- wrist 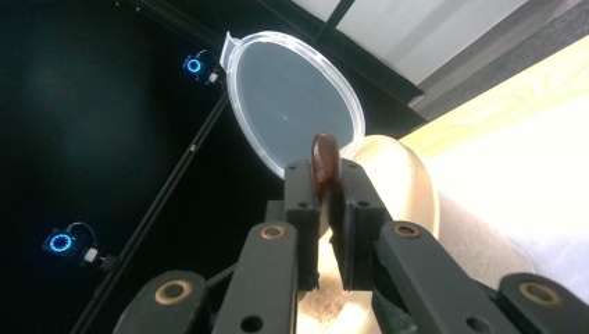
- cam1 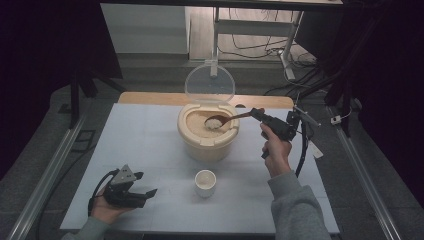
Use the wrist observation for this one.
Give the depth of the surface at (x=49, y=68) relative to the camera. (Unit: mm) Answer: 1104 millimeters.
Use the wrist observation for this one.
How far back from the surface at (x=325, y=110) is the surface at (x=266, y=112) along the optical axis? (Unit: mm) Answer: 63 millimeters.
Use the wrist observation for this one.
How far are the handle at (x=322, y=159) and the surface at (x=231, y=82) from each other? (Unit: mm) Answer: 215 millimeters.
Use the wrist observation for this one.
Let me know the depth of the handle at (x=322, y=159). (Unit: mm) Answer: 92 millimeters.
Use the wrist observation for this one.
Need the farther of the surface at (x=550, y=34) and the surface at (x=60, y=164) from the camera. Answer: The surface at (x=550, y=34).
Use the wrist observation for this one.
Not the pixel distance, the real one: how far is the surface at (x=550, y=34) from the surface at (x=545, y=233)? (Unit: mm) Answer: 1513 millimeters.
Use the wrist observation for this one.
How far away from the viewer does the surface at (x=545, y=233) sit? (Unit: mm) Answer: 233 millimeters.
